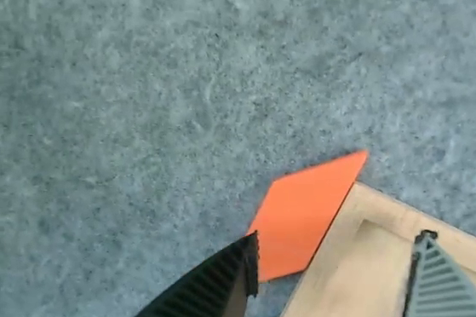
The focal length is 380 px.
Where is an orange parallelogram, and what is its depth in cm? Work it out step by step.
Position in the image: (301, 204)
Edges: (268, 191), (329, 225)
Size in pixels = √((329 - 268)² + (225 - 191)²) = 70 px
Physical size ≈ 2.6 cm
Distance from the camera = focal length × physical size / size in pixels = 380 × 2.6 / 70 = 14.1 cm
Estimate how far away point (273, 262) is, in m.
0.145
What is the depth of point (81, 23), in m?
0.148
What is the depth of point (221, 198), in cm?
15.2
